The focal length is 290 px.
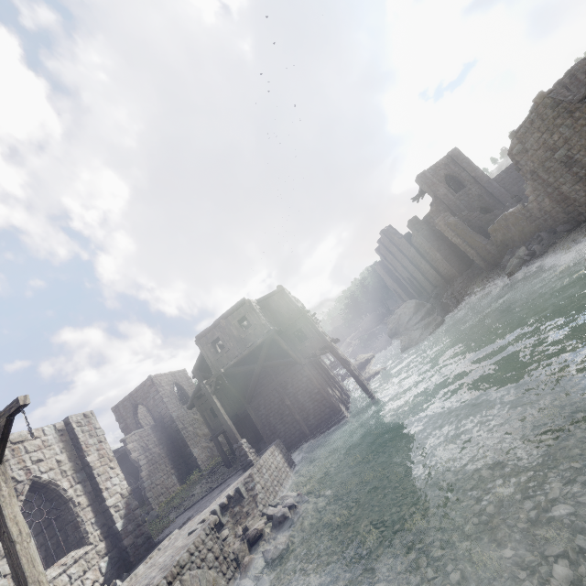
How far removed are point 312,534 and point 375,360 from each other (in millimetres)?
31005

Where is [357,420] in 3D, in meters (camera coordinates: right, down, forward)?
(3.73, 7.38, 16.92)

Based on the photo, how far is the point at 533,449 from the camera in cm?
582

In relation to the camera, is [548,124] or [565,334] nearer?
[565,334]

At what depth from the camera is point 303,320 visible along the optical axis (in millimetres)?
21344

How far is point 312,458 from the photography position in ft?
50.0

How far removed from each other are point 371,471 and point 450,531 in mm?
4536

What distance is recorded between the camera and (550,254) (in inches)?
749

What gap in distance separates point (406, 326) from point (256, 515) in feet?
99.2

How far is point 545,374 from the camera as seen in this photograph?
8.20 meters

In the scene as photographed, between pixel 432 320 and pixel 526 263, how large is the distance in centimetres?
1347

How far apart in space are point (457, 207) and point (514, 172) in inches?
313

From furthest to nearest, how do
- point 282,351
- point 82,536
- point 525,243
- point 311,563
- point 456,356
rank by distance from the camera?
point 525,243, point 282,351, point 456,356, point 82,536, point 311,563

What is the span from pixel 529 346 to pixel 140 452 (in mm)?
28874

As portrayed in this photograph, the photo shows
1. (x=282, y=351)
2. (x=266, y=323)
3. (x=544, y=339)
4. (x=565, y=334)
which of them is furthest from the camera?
(x=282, y=351)

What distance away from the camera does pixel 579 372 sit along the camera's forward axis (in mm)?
7250

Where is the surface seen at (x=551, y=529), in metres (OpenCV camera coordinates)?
(3.55, 3.25, 4.02)

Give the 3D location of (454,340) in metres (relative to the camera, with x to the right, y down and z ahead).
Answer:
(10.80, 3.15, 19.58)

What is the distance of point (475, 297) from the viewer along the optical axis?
26.4m

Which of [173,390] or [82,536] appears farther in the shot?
[173,390]

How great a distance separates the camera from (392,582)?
5.07 m

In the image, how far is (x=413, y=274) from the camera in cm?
4828
